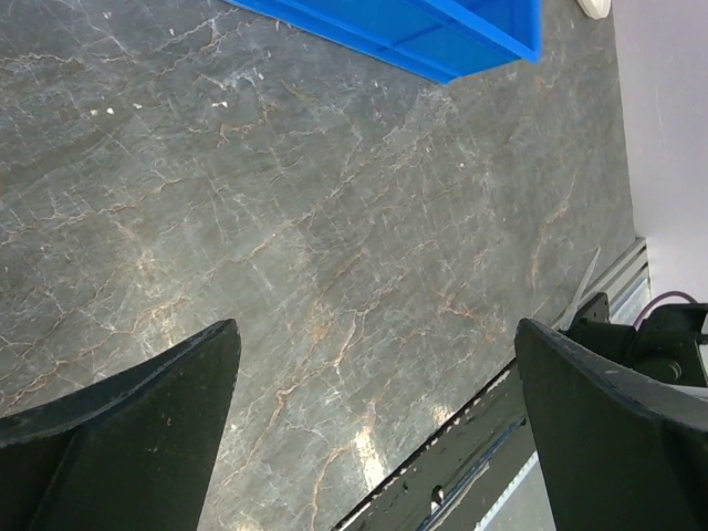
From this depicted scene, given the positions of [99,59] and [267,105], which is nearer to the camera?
[99,59]

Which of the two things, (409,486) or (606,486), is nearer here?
(606,486)

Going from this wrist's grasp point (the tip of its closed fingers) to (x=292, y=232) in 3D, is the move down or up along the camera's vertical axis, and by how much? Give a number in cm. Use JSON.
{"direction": "up", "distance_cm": 4.0}

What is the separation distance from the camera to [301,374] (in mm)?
313

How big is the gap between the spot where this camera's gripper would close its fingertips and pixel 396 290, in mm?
224

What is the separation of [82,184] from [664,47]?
2.523ft

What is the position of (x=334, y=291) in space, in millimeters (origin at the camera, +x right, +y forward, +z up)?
(-13, 330, -18)

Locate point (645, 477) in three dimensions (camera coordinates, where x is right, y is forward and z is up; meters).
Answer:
(0.046, 0.073, -0.034)

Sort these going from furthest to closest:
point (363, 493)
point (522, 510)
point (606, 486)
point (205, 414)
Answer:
point (522, 510) > point (363, 493) > point (205, 414) > point (606, 486)

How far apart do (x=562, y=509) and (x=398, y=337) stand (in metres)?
0.27

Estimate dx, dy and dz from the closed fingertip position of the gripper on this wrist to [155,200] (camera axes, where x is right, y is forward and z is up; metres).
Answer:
(-0.108, 0.101, 0.052)

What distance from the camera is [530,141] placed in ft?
1.66

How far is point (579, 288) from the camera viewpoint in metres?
0.59

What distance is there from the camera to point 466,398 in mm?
435

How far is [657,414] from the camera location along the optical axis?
7.2 cm

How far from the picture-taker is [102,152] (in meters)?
0.23

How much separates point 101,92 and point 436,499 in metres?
0.39

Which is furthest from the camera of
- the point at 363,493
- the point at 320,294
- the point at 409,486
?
the point at 409,486

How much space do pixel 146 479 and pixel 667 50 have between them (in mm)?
827

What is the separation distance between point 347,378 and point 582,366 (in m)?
0.25

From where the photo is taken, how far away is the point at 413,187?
0.38m

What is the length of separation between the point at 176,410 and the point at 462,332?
354 mm

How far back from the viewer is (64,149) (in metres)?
0.22

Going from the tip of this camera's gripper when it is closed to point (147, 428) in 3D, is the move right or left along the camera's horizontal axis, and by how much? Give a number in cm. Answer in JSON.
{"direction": "left", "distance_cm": 4.6}

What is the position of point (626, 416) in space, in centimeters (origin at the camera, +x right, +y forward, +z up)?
(4.6, 7.8, -2.6)

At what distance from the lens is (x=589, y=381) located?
0.09 m

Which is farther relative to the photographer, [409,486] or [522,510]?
[522,510]
